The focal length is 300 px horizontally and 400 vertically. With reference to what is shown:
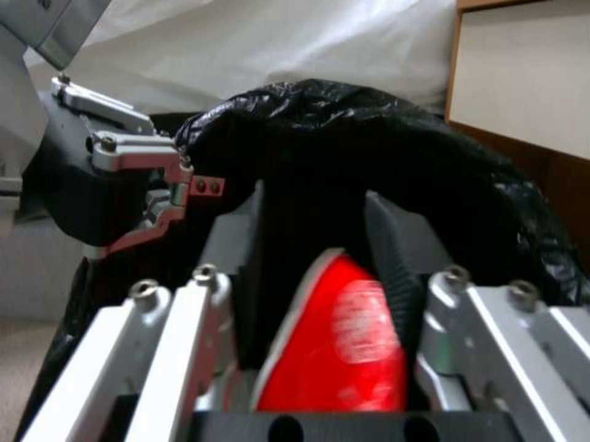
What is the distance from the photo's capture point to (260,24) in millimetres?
503

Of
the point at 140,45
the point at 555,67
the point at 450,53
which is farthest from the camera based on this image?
the point at 450,53

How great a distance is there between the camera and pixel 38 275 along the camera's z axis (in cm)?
56.7

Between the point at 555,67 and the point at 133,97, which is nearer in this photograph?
the point at 555,67

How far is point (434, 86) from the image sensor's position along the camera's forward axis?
0.59 meters

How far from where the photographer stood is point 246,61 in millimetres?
510

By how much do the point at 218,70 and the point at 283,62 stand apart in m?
0.11

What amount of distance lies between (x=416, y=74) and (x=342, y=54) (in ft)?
0.51

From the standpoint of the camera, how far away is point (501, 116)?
477mm

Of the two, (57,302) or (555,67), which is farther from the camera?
(57,302)

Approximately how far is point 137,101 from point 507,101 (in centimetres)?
60.1

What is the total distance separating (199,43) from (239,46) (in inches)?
2.55

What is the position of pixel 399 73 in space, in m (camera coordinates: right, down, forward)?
(0.193, -0.209, 0.558)

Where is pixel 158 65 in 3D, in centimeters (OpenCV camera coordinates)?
(-22.4, -19.3, 48.6)

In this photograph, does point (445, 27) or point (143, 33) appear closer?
point (143, 33)

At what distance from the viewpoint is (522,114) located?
445 mm

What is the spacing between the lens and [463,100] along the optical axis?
0.55 metres

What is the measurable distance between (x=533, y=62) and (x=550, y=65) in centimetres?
2.5

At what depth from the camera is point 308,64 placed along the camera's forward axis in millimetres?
518

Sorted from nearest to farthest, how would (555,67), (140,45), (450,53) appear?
1. (555,67)
2. (140,45)
3. (450,53)

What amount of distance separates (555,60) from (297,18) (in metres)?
0.38

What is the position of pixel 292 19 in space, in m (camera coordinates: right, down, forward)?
(-0.006, -0.263, 0.512)

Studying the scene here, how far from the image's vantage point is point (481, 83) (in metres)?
0.51
